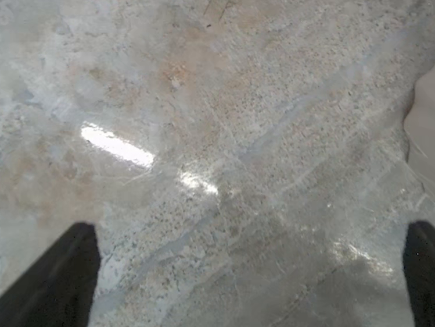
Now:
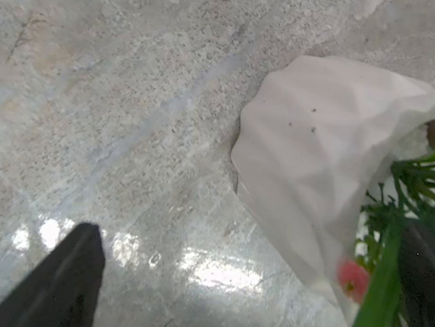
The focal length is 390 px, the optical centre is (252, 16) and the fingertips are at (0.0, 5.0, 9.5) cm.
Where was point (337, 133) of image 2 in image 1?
out of view
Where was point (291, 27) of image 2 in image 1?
out of view
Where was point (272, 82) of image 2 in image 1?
out of view
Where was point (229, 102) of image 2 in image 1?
[404, 73]
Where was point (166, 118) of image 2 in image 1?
[344, 82]
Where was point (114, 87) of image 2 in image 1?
[300, 48]
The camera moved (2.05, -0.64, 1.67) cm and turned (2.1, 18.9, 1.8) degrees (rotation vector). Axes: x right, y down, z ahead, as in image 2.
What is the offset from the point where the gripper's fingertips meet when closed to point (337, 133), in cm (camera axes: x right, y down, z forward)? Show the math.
Same point in image 1: out of view, so can't triangulate
Depth ≈ 13.9 cm
Right of the camera ≈ 3.0 cm
Down from the camera ≈ 3.9 cm
Offset = (right, down, depth) − fingertips = (3.0, 3.9, 13.9) − (0.0, 5.0, 9.5) = (3.0, -1.1, 4.4) cm
Between the fingers? no
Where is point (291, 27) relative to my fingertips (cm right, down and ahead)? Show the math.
Same point in image 1: out of view, so can't triangulate
Depth ≈ 19.6 cm
Right of the camera = (x − centre x) × depth / focal length = (291 − 252) × 19.6 / 390 = 2.0 cm
Down from the camera = (y − centre y) × depth / focal length = (27 − 16) × 19.6 / 390 = 0.6 cm
Offset = (right, down, depth) − fingertips = (2.0, 0.6, 19.6) − (0.0, 5.0, 9.5) = (2.0, -4.4, 10.1) cm
Between the fingers? no
